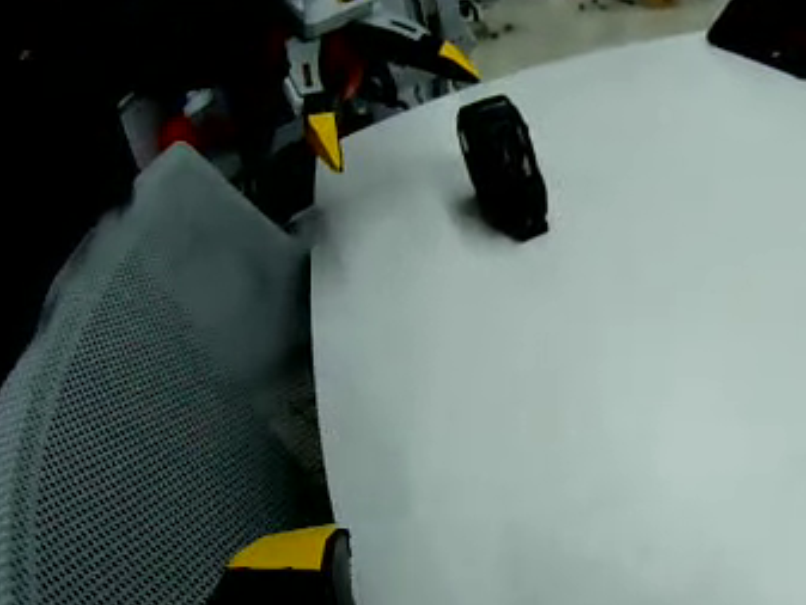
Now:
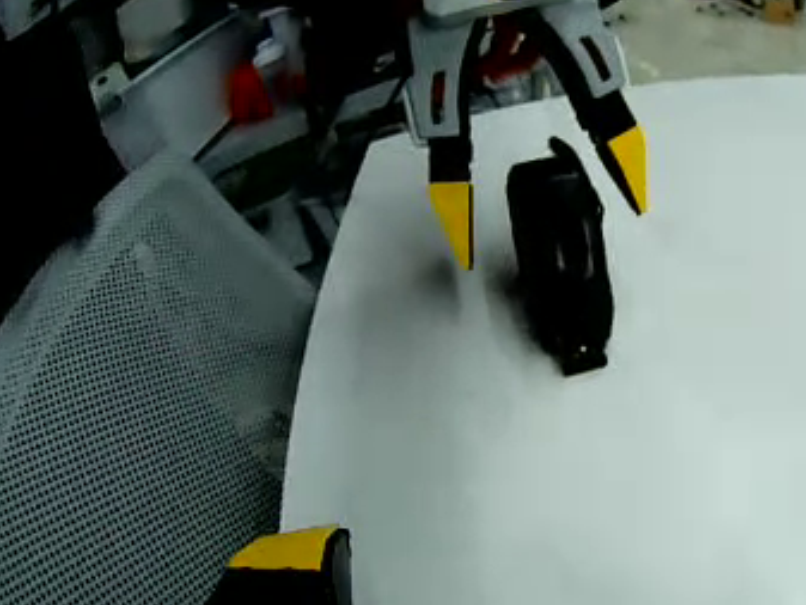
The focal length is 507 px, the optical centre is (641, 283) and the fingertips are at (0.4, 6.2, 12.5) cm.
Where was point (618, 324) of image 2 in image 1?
[552, 203]
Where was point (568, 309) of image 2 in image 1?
[514, 199]
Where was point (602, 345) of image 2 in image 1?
[543, 217]
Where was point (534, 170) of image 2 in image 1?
[475, 107]
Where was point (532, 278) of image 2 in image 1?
[483, 185]
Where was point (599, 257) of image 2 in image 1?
[531, 158]
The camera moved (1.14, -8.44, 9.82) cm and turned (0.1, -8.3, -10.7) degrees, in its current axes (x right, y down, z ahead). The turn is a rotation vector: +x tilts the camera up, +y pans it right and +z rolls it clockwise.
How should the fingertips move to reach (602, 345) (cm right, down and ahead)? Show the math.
Same point in image 1: (543, 217)
Lens distortion: small
With the camera's turn undone = (543, 217) rotated by (-0.1, 8.3, 10.7) degrees = (631, 209)
Shift in y = 209 - 345 = -136 px
Pixels from centre = 209 - 283 = -74 px
Depth = (focal length · move down - pixels from centre · move ahead) / shift = (507 · (-8.44) - (-74) · 9.82) / (-136) = (-4279.08 - (-726.68)) / (-136) = -3552.4 / (-136) = 26.1 cm
Right of the camera = (x - centre x) · depth / focal length = (602 - 641) · 26.1 / 507 = -2.0 cm
Down from the camera = (y - centre y) · depth / focal length = (345 - 283) · 26.1 / 507 = 3.2 cm
From the fingertips = (right, down, depth) - fingertips = (-2.0, 3.2, 26.1) - (0.4, 6.2, 12.5) = (-2.4, -3.0, 13.6) cm
Between the fingers? no
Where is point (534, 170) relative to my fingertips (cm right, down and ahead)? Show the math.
Same point in image 1: (475, 107)
Lens distortion: too large to triangulate
Depth ≈ 26.0 cm
Right of the camera ≈ -5.7 cm
Down from the camera ≈ -6.0 cm
From the fingertips = (right, down, depth) - fingertips = (-5.7, -6.0, 26.0) - (0.4, 6.2, 12.5) = (-6.1, -12.2, 13.5) cm
Between the fingers? no
